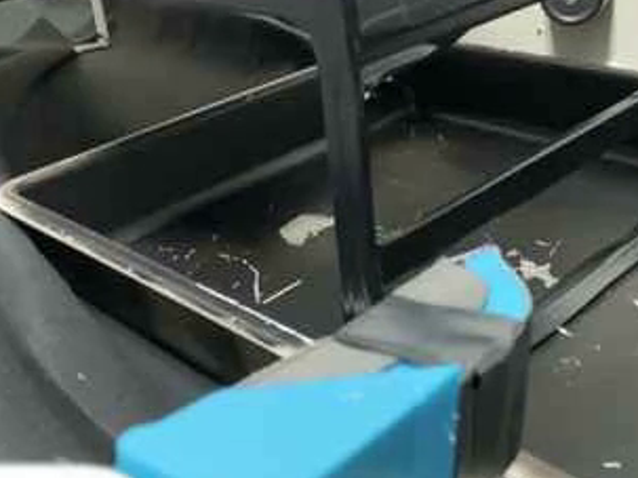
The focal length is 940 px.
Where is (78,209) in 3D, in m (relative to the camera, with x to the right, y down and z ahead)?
(-0.119, -0.015, 0.475)

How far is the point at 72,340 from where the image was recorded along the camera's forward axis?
0.364m

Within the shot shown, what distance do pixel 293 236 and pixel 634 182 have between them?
18.5cm

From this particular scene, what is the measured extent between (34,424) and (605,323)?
22.6cm

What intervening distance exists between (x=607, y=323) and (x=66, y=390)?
0.212m

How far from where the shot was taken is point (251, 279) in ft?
1.466

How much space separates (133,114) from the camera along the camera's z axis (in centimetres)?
68.9

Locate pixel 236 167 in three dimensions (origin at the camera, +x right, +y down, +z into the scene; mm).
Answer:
(-47, -41, 538)

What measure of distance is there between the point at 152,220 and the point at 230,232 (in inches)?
1.75

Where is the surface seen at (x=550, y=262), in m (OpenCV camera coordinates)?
(0.107, 0.011, 0.432)

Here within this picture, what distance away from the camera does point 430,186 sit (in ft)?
1.708

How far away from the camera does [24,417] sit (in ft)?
1.197

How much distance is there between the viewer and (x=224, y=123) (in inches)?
20.57

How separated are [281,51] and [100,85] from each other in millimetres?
149

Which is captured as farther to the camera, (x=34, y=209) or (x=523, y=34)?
(x=523, y=34)

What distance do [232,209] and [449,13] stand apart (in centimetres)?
26.0

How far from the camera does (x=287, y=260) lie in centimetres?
45.9

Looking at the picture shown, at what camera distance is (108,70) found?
0.799 metres

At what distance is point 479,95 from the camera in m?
0.590
